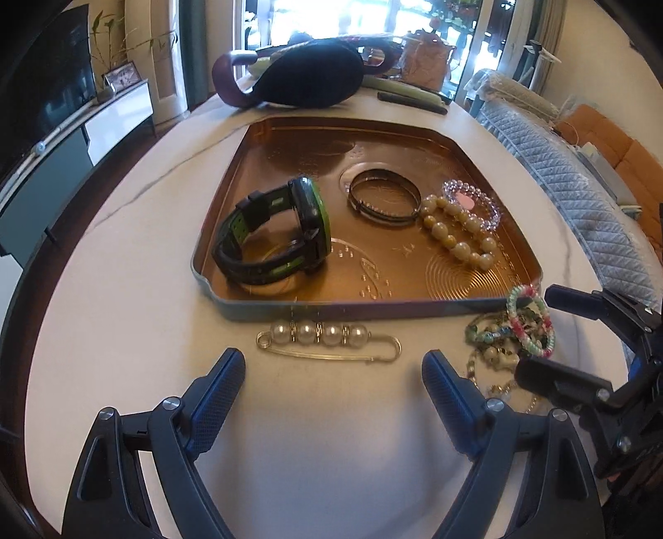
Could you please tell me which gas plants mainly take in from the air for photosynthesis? Carbon dioxide
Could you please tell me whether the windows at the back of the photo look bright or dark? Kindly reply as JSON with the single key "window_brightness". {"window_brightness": "bright"}
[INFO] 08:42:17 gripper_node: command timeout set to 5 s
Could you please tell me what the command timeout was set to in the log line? 5 s
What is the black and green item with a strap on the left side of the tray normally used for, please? Telling the time
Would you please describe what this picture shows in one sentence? A robot's gripper jaws are over a pale veined table that holds a copper-coloured tray with a watch and bracelets, a pearl-beaded safety pin and more jewellery, with a living space behind.
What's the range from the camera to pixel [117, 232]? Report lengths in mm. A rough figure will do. 159mm.
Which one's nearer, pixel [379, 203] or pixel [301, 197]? Pixel [301, 197].
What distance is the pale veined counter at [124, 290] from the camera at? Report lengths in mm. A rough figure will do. 132mm.
